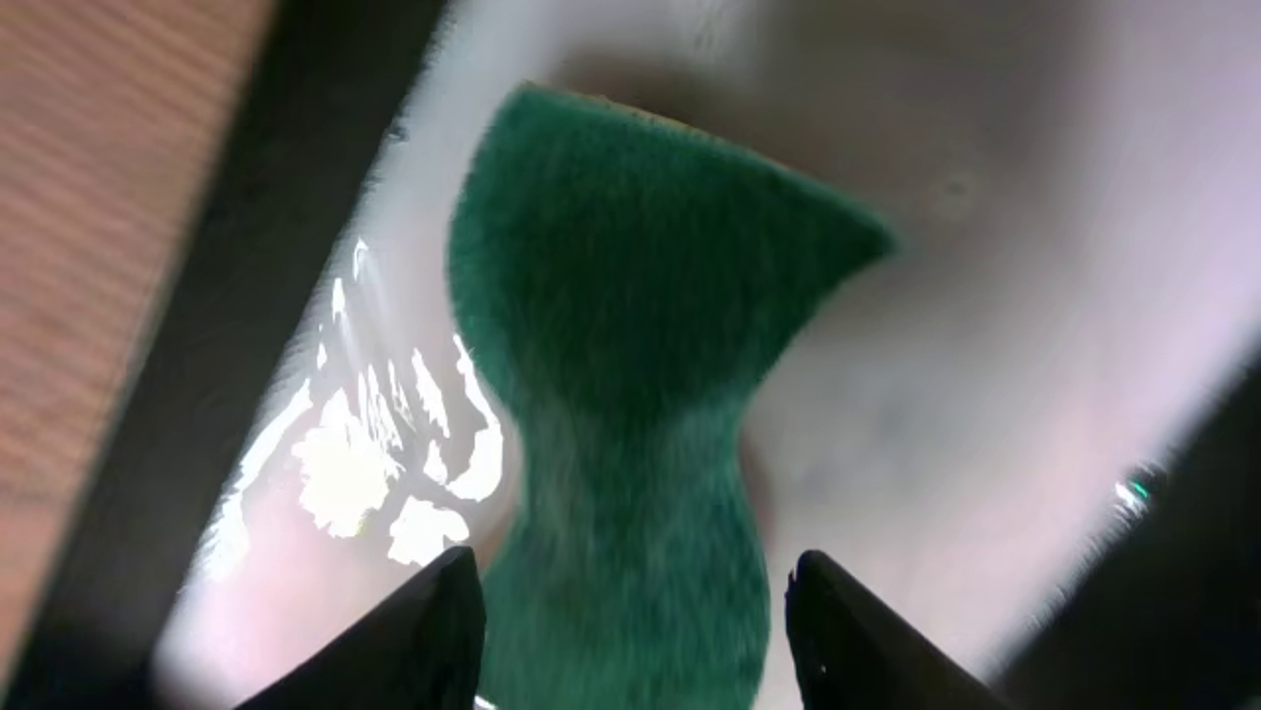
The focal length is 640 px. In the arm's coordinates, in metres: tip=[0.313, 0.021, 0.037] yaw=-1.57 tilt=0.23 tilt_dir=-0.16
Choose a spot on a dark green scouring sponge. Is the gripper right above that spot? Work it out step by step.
Dark green scouring sponge: at (615, 600)
Going straight down, the gripper lands at: (625, 529)
Offset right in the image ~ -0.002 m
Offset up in the image ~ -0.013 m
Image right, in the arm's axes = (cos(yaw), sin(yaw)) = (cos(-1.57), sin(-1.57)) = (0.001, -1.000)
Image up, in the arm's axes = (-sin(yaw), cos(yaw)) = (1.000, 0.001)
Move = offset right * image right + offset up * image up = -0.002 * (0.001, -1.000) + (-0.013) * (1.000, 0.001) = (-0.013, 0.002) m
New position = tip + move = (0.313, 0.021) + (-0.013, 0.002) = (0.300, 0.023) m
Length of the move = sqrt((-0.013)**2 + 0.002**2) = 0.013 m
Lined up (within 0.02 m)? 0.013 < 0.02, so yes
